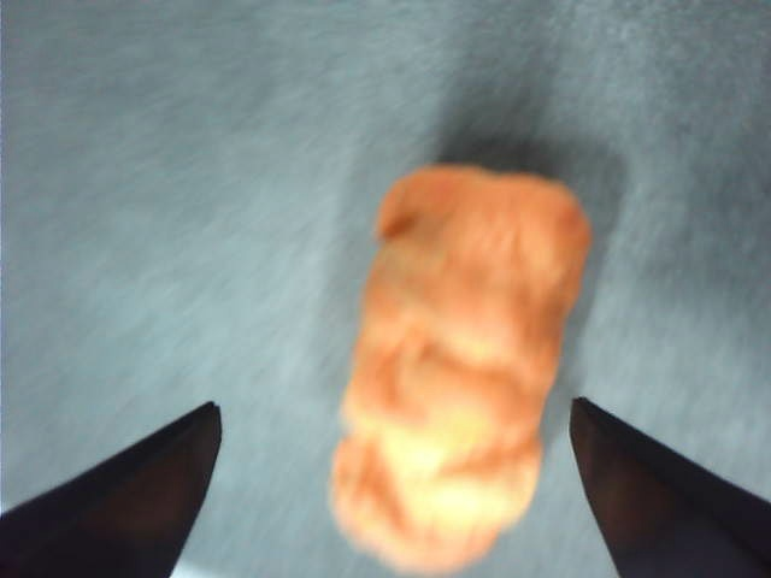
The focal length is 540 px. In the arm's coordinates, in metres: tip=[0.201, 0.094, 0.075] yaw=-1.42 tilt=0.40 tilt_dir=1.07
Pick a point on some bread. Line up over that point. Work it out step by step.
Bread: at (458, 363)
Going straight down, the gripper lands at: (409, 406)
Error right in the image ≈ 0.011 m
Error up in the image ≈ 0.012 m
Image right, in the arm's axes = (cos(yaw), sin(yaw)) = (cos(-1.42), sin(-1.42)) = (0.150, -0.989)
Image up, in the arm's axes = (-sin(yaw), cos(yaw)) = (0.989, 0.150)
Move = error right × image right + error up × image up = 0.011 × (0.150, -0.989) + 0.012 × (0.989, 0.150) = (0.014, -0.009) m
Goal = tip + move = (0.201, 0.094) + (0.014, -0.009) = (0.215, 0.085) m
Distance to move = √(0.014² + (-0.009)²) = 0.017 m
Lined up before the move (within 0.02 m)? 0.017 < 0.02, so yes
